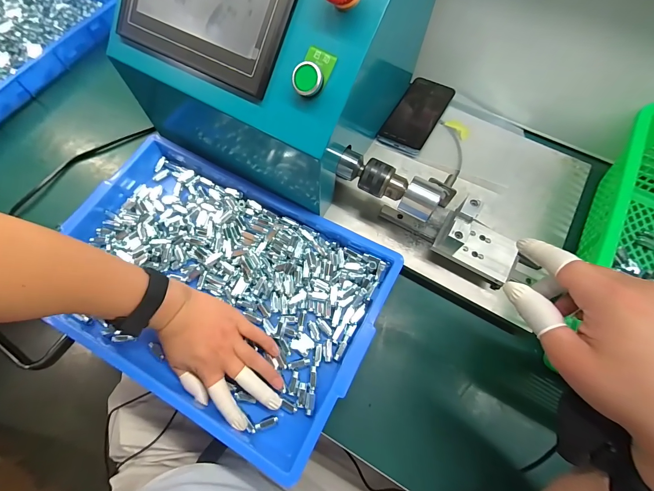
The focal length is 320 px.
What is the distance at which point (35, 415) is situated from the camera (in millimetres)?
1016

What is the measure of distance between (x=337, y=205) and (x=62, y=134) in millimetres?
522

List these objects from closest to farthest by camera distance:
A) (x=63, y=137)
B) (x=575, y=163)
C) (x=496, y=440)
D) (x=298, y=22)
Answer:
(x=298, y=22) < (x=496, y=440) < (x=575, y=163) < (x=63, y=137)

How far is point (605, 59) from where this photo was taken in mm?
487

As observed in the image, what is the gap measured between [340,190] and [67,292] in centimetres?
35.2

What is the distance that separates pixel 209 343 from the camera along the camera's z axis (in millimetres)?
354

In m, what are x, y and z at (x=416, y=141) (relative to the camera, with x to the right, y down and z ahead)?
(0.134, -0.157, 0.486)

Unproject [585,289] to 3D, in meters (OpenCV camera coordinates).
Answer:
(0.177, 0.031, 0.223)

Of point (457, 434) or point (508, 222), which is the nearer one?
point (457, 434)

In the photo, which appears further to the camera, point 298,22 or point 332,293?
point 332,293

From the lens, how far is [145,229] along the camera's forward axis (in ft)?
1.455

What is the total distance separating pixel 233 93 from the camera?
13.19 inches

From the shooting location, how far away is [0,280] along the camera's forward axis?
8.32 inches

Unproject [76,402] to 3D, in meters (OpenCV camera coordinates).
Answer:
(-0.888, 0.555, 1.072)

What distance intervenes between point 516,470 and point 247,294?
0.377m

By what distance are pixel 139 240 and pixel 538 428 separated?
0.553 metres

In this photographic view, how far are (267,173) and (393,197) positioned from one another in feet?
0.678

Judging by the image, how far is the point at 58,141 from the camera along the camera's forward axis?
558mm

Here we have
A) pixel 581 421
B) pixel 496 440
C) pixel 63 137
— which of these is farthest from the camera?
pixel 63 137

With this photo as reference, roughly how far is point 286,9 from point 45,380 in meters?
1.406

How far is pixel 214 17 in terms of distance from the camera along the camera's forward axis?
1.059 feet

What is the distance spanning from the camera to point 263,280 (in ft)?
1.377

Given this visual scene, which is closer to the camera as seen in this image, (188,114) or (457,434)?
(457,434)
